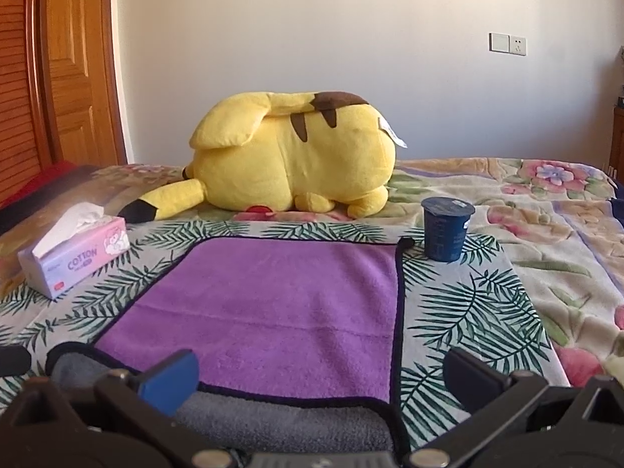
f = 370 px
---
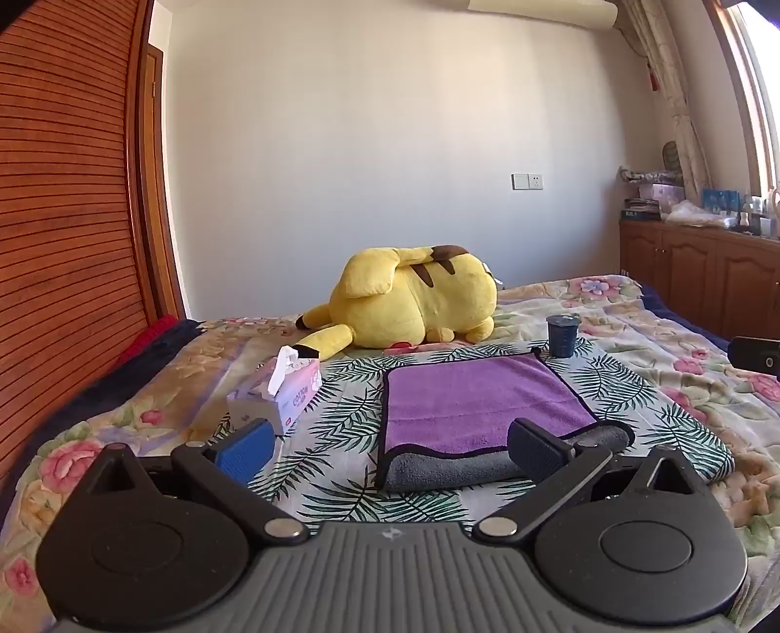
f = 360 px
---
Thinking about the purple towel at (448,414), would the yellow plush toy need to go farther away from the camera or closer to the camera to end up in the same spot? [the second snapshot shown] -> Closer.
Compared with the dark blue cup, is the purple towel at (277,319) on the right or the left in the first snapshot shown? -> Left.
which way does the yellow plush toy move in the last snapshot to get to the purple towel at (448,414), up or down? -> Down.
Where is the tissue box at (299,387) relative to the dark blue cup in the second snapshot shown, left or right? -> Left.
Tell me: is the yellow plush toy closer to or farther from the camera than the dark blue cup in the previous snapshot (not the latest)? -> Farther.
